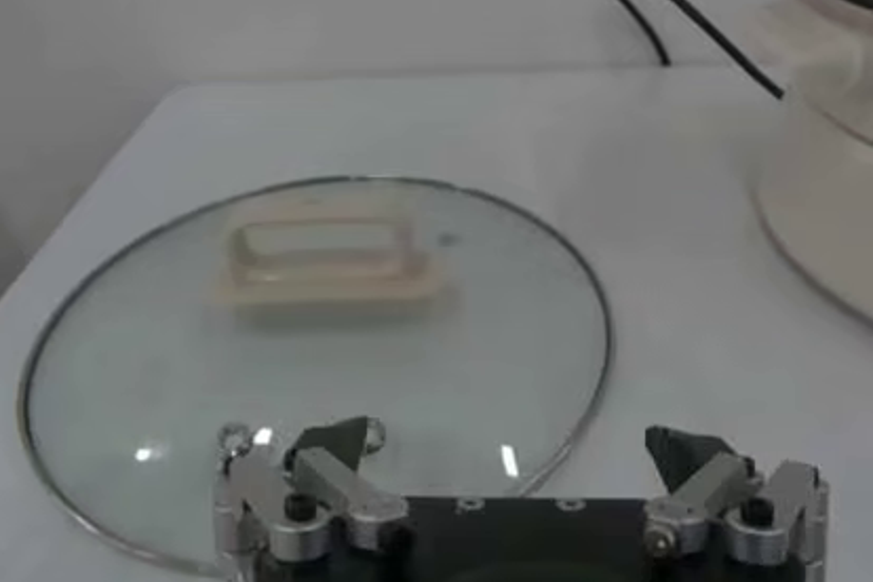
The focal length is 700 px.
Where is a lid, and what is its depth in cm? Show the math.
Location: (334, 298)
Endpoints: (25, 436), (598, 289)
Span in pixels = √((598 − 25)² + (436 − 289)²) = 592 px
True span ≈ 27.3 cm
Depth = focal length × true span / span in pixels = 700 × 27.3 / 592 = 32.3 cm
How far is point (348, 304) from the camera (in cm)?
35.6
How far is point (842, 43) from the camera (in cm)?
29.5
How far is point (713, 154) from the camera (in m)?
0.499
